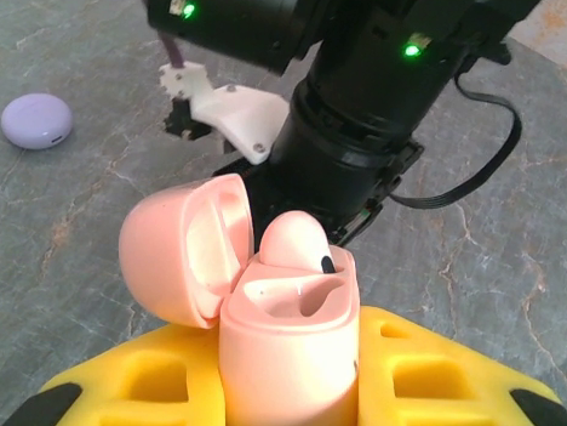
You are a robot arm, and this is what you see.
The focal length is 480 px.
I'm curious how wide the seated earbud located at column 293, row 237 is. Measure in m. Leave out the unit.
0.012
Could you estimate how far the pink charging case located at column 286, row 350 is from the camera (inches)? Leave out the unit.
2.4
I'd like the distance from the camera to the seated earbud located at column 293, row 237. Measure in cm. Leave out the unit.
8.1
